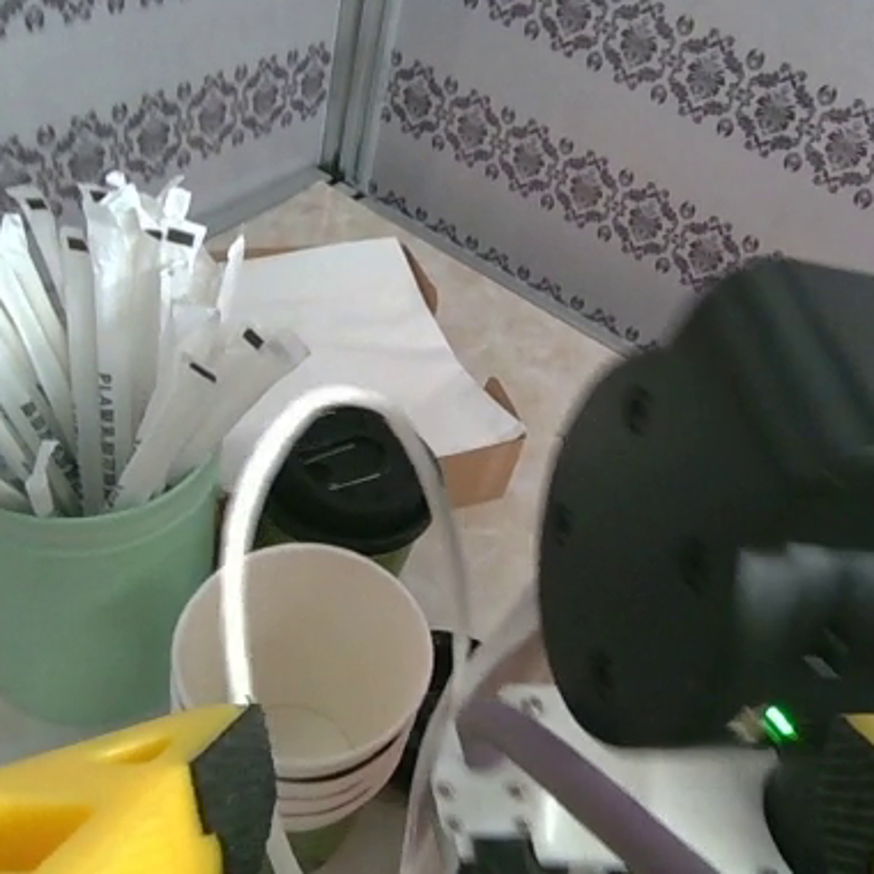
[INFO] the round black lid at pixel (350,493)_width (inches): 2.6
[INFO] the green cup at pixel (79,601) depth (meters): 0.359
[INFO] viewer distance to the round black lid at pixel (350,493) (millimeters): 413
